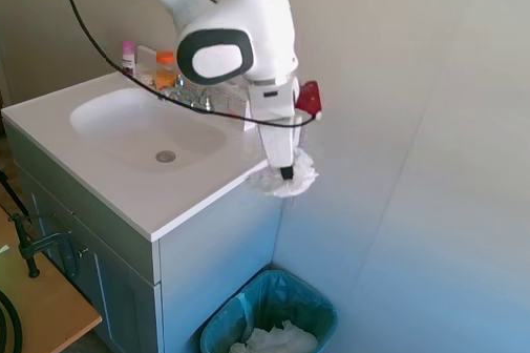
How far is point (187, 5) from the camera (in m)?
0.663
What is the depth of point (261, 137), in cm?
61.2
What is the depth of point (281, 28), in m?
0.577
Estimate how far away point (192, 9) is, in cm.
65.9
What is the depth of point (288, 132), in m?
0.600
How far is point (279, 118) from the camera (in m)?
0.606
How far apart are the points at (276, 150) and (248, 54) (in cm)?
14.7
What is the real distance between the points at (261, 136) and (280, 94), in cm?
6.7
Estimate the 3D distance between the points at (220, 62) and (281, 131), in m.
0.133
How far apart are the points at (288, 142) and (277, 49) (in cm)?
13.3
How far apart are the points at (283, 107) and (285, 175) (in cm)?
19.6
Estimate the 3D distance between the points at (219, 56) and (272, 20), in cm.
8.6
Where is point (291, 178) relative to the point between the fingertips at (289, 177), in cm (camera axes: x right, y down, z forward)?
0.2, 0.2, -0.9
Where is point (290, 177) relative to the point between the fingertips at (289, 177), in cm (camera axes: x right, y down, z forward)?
0.0, 0.0, -1.1
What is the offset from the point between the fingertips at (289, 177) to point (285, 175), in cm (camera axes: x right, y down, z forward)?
-0.8, -0.2, -1.1
